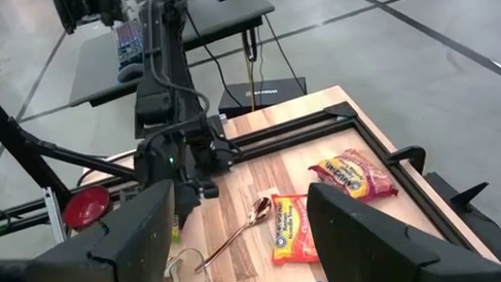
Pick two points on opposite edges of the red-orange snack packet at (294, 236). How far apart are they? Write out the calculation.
Actual size ≈ 13.1 cm
Endpoints: (294, 194), (295, 261)
Apparent size = √((295 - 294)² + (261 - 194)²) = 67 px
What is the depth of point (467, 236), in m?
0.539
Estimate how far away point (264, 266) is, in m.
0.607
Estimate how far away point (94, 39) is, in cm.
167.6
